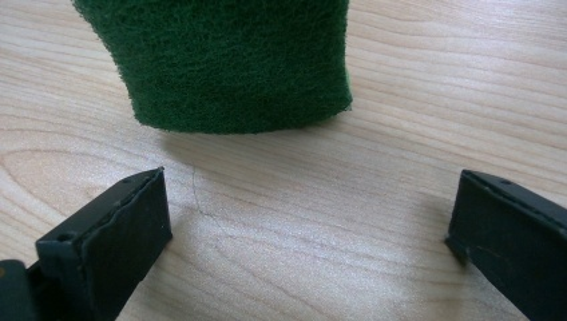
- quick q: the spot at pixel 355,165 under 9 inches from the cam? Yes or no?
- Yes
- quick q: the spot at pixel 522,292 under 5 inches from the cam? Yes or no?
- Yes
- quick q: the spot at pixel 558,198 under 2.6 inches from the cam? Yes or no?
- No
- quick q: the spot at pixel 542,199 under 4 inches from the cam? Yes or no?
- Yes
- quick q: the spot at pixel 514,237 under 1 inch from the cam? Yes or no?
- No
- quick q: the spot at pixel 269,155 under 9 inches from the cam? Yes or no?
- Yes
